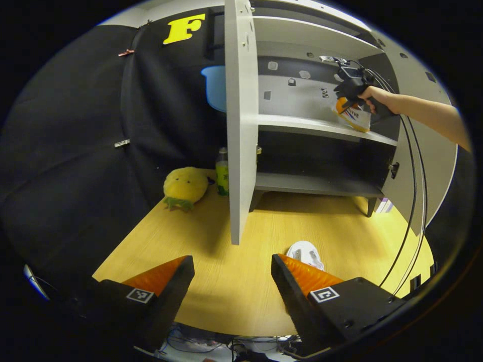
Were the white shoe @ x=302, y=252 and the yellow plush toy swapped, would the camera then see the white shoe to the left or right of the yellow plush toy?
left
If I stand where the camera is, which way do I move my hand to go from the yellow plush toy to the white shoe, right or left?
right
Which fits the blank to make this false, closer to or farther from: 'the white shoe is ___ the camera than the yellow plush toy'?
farther from
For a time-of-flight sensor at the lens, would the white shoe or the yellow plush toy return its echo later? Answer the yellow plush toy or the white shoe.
the yellow plush toy
